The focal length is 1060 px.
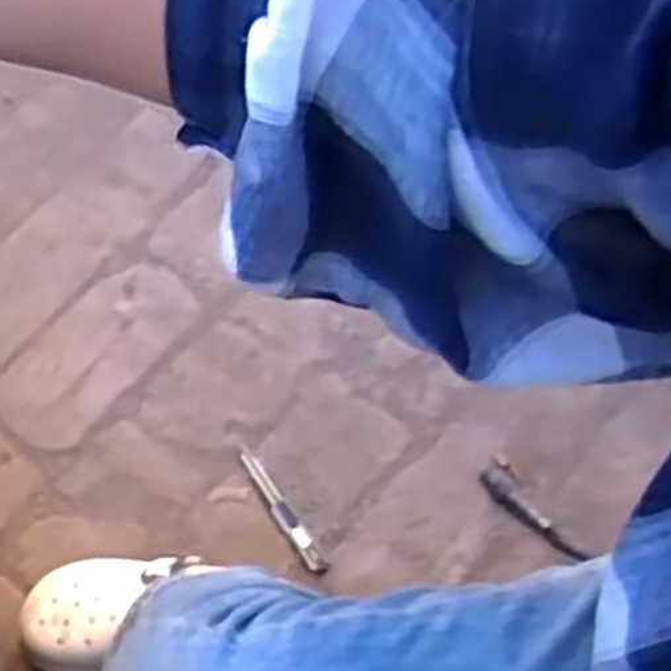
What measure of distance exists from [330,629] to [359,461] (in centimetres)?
51.9

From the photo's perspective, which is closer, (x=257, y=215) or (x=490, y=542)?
(x=257, y=215)

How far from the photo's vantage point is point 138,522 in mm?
980

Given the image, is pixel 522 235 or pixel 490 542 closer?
pixel 522 235

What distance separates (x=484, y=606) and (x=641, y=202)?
0.28 metres

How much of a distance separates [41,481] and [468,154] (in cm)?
77.6

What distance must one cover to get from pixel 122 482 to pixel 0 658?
0.20 metres

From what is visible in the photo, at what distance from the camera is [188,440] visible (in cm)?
102.1

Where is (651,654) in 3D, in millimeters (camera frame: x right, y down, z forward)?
(105, 106, 346)

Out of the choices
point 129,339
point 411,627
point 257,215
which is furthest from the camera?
point 129,339

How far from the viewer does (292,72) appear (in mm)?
300

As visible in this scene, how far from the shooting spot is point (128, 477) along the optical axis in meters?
1.00

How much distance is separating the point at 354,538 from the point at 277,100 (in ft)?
2.35

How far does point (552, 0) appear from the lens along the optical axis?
28.6 centimetres

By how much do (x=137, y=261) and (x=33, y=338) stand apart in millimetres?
133

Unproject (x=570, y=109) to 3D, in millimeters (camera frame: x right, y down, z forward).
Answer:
(61, -57, 295)

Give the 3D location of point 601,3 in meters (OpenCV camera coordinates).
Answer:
(0.065, -0.080, 0.283)

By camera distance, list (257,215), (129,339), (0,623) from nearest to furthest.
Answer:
(257,215) < (0,623) < (129,339)

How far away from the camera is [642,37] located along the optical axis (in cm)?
27.8

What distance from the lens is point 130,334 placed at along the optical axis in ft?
3.51

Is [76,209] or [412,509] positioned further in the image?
[76,209]

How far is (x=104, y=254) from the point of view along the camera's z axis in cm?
112.3

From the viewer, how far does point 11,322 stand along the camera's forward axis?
1081mm
